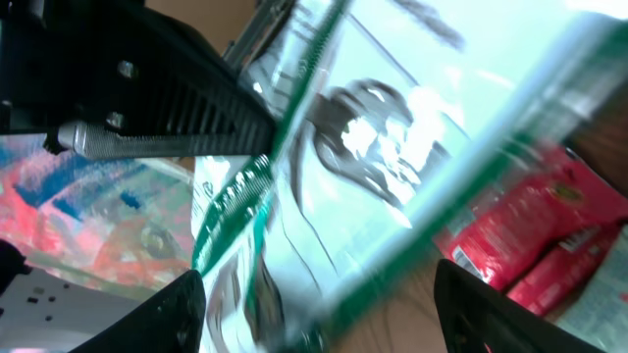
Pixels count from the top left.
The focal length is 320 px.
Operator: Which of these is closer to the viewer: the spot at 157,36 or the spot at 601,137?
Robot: spot at 157,36
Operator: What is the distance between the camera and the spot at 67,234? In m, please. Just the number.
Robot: 0.904
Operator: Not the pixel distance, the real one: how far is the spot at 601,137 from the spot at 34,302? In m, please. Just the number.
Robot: 0.564
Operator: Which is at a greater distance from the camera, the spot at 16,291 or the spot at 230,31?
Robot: spot at 230,31
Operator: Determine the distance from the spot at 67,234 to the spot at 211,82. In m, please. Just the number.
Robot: 1.043
